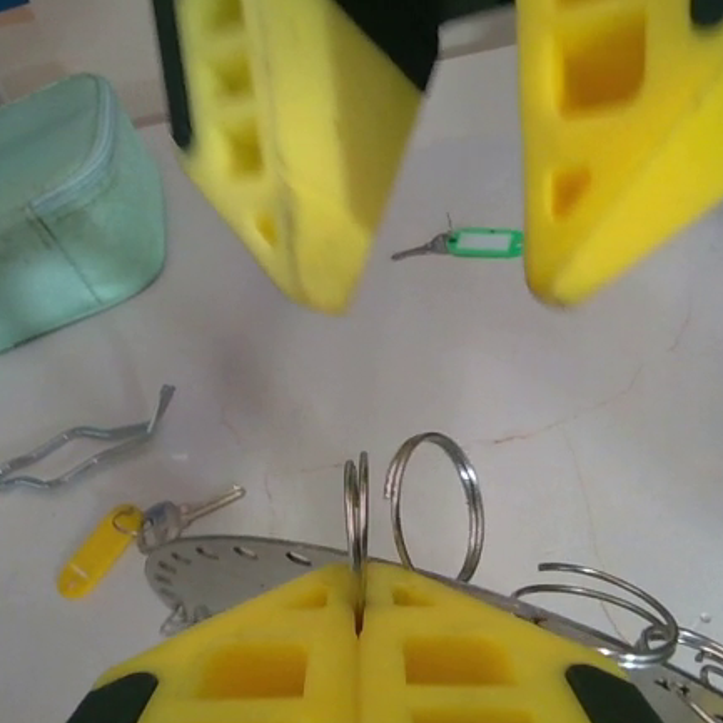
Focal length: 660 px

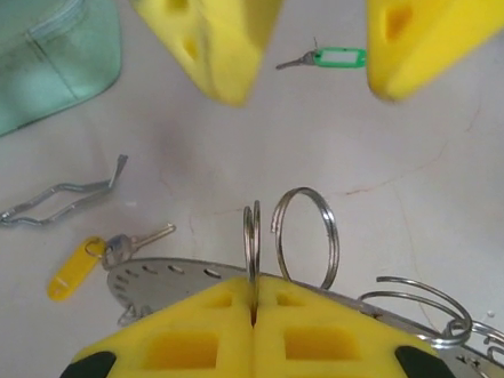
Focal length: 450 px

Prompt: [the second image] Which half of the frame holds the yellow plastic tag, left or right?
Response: left

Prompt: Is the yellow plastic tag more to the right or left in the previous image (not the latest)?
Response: left

